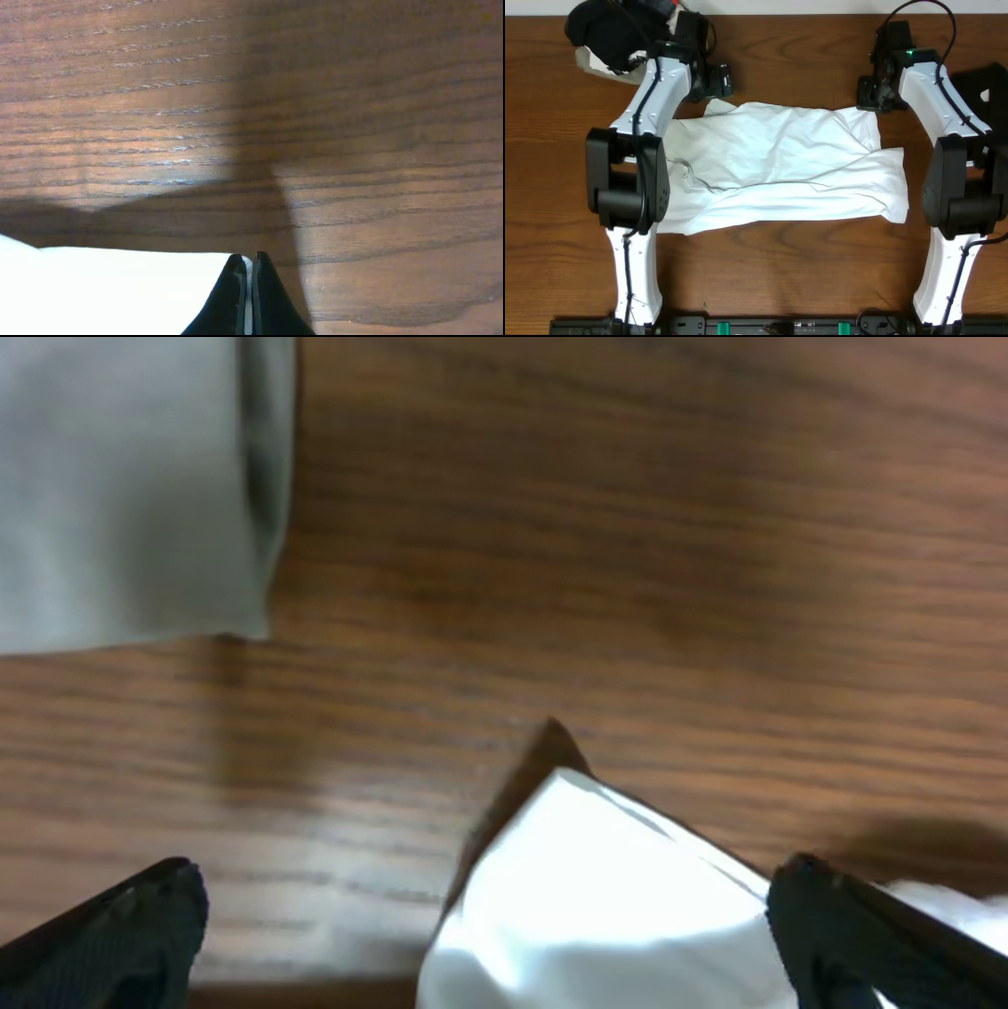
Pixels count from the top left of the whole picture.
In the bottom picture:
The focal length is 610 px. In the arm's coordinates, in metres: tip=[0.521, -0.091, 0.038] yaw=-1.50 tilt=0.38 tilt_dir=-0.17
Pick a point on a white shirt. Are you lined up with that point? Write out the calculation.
White shirt: at (607, 899)
Spot straight below the gripper: (466, 808)
Gap right in the image ≈ 0.033 m
Gap up in the image ≈ -0.021 m
Image right, in the arm's axes = (cos(yaw), sin(yaw)) = (cos(-1.50), sin(-1.50)) = (0.071, -0.997)
Image up, in the arm's axes = (-sin(yaw), cos(yaw)) = (0.997, 0.071)
Move = gap right × image right + gap up × image up = 0.033 × (0.071, -0.997) + (-0.021) × (0.997, 0.071) = (-0.019, -0.034) m
Target = tip + move = (0.521, -0.091) + (-0.019, -0.034) = (0.502, -0.125) m
Length of the move = √((-0.019)² + (-0.034)²) = 0.039 m
Lined up (within 0.02 m)? 0.039 ≥ 0.02, so no
